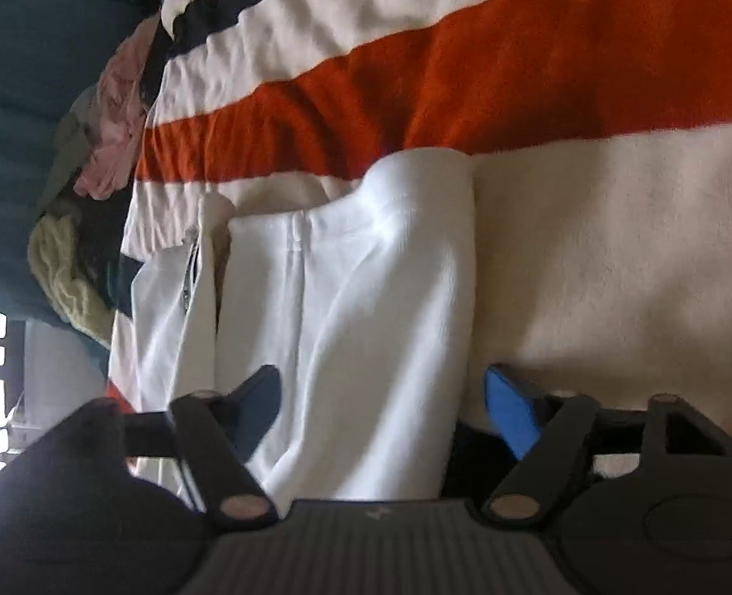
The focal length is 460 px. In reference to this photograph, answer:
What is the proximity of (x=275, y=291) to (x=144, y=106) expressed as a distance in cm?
108.7

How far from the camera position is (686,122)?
0.11 m

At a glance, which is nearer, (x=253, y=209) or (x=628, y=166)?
(x=628, y=166)

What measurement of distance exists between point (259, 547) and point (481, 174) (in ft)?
0.54

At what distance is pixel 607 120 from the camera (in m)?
0.14

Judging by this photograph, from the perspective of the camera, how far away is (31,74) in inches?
51.89

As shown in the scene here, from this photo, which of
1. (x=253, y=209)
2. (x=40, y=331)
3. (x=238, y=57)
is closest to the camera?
(x=253, y=209)

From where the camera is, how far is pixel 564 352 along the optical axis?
0.474ft

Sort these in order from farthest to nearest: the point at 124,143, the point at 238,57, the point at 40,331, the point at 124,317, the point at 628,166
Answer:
1. the point at 40,331
2. the point at 124,143
3. the point at 124,317
4. the point at 238,57
5. the point at 628,166

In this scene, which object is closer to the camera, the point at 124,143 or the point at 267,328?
the point at 267,328

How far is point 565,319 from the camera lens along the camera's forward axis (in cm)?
14.5

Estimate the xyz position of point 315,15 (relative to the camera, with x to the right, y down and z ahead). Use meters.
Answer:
(-0.042, -0.218, 0.313)

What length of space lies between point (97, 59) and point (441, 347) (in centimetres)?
199.9

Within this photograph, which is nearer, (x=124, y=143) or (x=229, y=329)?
(x=229, y=329)

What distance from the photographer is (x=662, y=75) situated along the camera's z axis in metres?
0.12

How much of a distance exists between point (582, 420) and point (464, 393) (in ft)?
0.29

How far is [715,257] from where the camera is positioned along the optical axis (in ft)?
0.35

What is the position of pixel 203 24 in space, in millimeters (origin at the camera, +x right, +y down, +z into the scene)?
(-223, -362, 519)

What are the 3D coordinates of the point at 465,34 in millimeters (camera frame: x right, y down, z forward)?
(47, -126, 194)

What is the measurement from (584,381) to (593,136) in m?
0.08

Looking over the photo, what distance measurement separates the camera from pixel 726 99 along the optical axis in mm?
100

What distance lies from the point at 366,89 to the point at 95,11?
196.2 cm

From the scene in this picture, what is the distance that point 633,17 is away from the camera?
125mm
